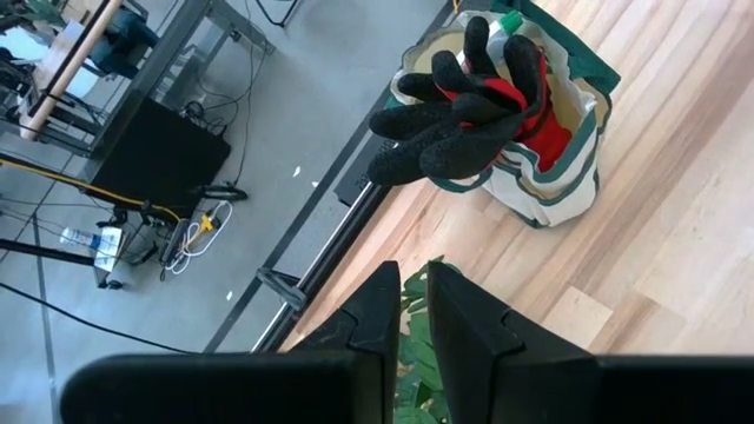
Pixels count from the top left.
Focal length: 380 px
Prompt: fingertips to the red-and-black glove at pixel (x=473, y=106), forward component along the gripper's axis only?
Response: Approx. 18.2 centimeters.

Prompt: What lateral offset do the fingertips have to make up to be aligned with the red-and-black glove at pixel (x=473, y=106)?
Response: It's 5.4 centimeters right.

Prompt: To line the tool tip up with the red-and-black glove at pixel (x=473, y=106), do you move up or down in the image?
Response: The gripper should go up.

